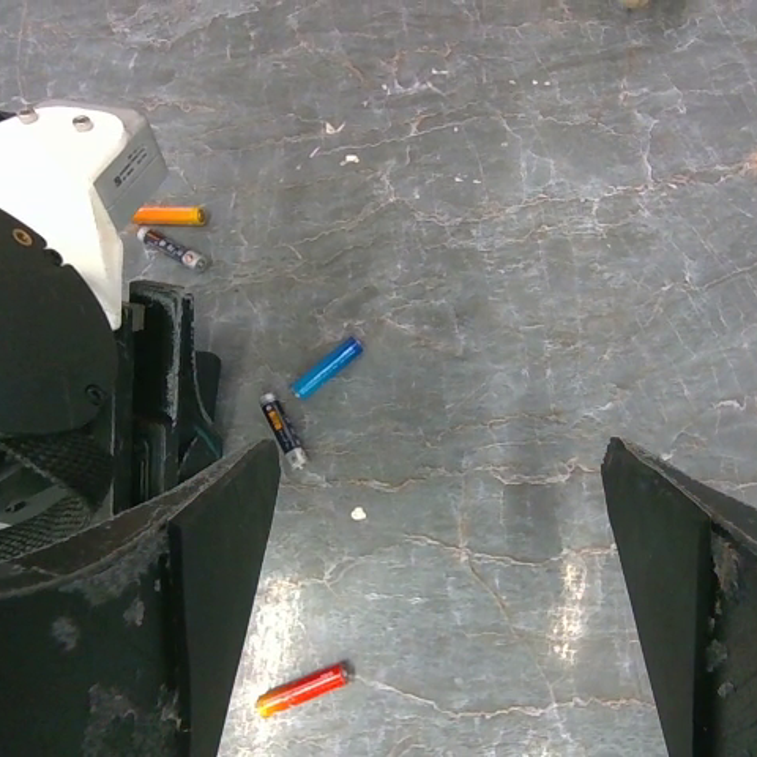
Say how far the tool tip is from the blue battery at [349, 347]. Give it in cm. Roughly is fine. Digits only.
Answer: 18
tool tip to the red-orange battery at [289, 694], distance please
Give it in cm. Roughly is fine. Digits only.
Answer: 20
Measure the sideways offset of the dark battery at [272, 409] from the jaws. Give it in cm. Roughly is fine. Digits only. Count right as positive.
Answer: -9
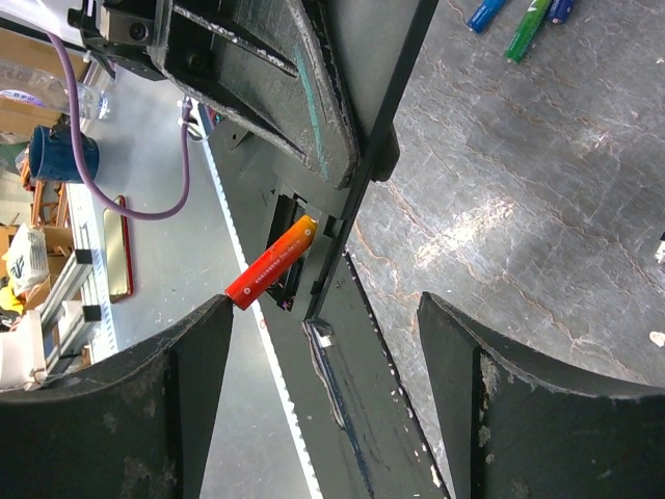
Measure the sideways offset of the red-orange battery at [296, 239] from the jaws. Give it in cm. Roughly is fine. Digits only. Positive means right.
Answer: -1
